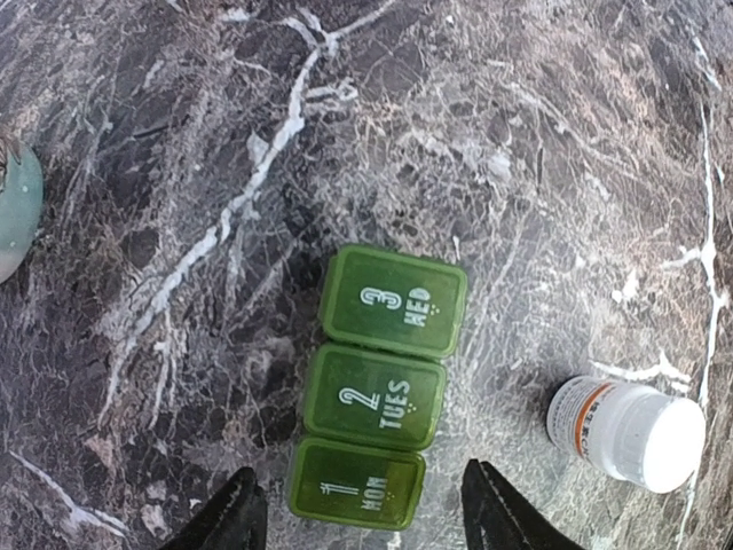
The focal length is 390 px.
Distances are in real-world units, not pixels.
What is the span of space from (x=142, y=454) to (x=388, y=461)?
97mm

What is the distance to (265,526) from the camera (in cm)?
7.2

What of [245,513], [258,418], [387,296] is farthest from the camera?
[258,418]

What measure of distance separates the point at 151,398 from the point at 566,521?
18.1cm

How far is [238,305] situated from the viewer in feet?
0.447

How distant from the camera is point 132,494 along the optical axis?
0.125 metres

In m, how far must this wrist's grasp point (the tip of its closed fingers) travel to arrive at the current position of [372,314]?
0.047

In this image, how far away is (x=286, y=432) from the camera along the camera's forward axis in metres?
0.132

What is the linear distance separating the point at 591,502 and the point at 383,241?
0.487ft

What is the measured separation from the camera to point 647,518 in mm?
134

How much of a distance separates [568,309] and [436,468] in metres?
0.081

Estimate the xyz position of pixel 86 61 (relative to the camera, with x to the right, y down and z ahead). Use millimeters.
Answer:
(-136, -108, 144)

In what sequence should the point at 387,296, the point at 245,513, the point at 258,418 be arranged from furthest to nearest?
the point at 258,418, the point at 387,296, the point at 245,513

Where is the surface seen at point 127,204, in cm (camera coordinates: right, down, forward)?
(-9.2, -2.9, 13.8)

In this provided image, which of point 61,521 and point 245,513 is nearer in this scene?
point 245,513

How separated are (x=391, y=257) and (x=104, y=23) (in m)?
0.194

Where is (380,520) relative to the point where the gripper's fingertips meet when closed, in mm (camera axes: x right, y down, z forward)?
(5, 23, 15)

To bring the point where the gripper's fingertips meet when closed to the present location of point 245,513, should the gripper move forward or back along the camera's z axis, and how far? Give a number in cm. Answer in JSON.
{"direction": "back", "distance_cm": 2.1}

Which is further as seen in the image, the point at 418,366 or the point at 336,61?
the point at 336,61

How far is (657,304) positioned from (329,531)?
6.81 inches

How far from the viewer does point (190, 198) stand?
0.139 m

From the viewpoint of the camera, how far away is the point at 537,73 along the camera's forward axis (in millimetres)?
154

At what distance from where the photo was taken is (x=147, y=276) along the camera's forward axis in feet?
0.444

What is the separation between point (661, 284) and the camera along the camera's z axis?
146 millimetres

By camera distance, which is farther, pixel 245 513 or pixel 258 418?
pixel 258 418

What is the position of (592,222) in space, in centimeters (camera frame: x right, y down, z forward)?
(10.1, -2.3, 14.7)

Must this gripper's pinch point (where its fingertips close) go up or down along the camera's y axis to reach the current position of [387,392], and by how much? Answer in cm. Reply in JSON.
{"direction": "up", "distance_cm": 2.0}
